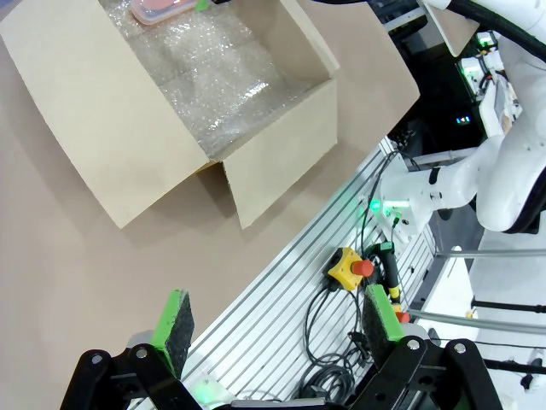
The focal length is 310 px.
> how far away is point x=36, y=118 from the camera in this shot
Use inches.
12.1
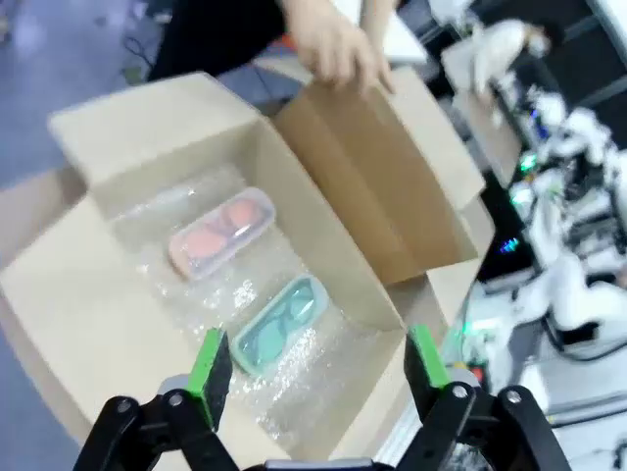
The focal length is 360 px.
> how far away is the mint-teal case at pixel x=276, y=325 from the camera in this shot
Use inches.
17.1
